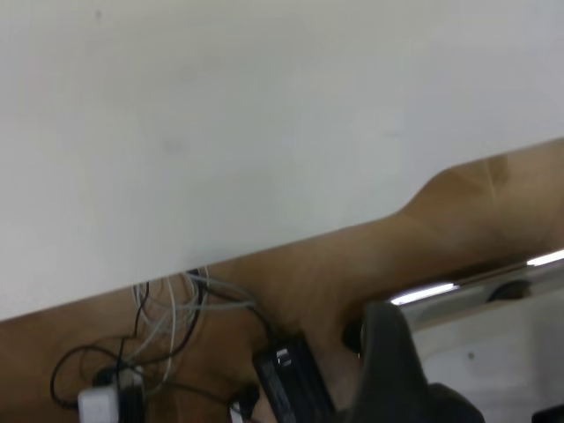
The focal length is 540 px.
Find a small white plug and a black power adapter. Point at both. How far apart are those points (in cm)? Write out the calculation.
Small white plug: pixel (100, 404), depth ≈ 102.5 cm
Black power adapter: pixel (291, 382), depth ≈ 110.5 cm
Difference in the image plane ≈ 36.0 cm
Depth difference = 110.5 − 102.5 = 8.0 cm
Straight-line distance = √(difference in the image plane² + depth difference²) = √(36.0² + 8.0²) = 36.9 cm
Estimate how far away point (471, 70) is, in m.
0.44
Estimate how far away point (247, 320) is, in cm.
113.5
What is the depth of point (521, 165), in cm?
116.9
